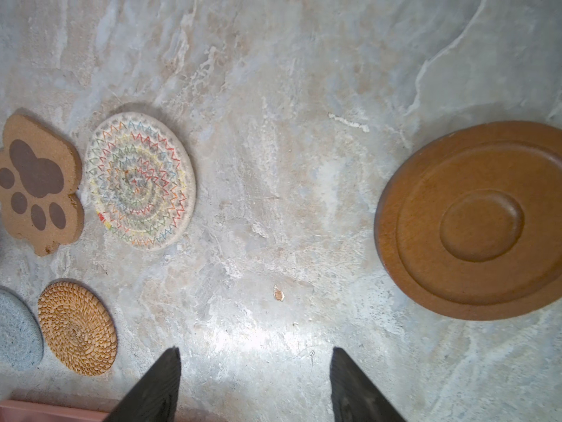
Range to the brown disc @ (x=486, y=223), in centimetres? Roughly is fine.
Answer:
approximately 16 cm
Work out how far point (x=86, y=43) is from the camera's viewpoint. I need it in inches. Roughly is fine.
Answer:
approximately 7 in
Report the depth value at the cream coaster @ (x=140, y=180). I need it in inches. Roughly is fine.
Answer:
approximately 7 in
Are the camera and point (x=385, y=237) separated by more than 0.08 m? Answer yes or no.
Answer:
yes
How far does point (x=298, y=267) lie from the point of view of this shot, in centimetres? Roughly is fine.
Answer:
approximately 18 cm
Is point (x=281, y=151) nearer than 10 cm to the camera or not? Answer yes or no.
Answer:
no
